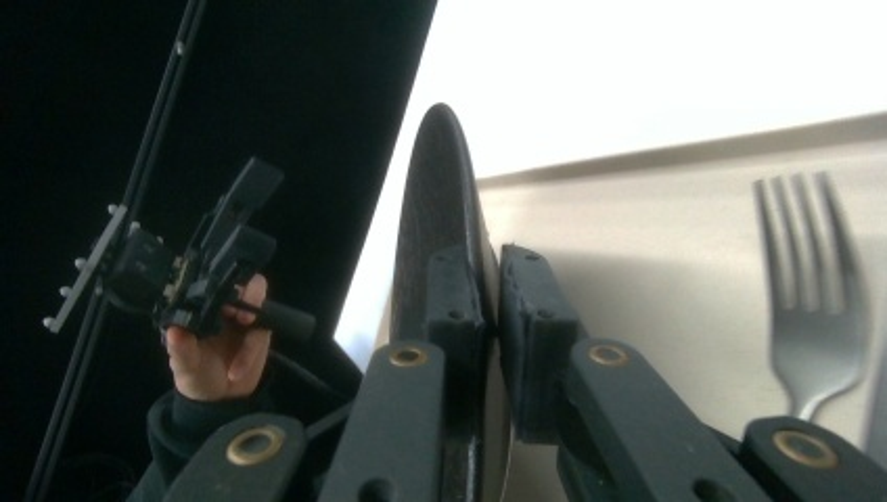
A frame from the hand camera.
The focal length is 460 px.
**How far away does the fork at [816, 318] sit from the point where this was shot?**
about 13.5 centimeters

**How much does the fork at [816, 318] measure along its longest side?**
about 7.1 centimeters

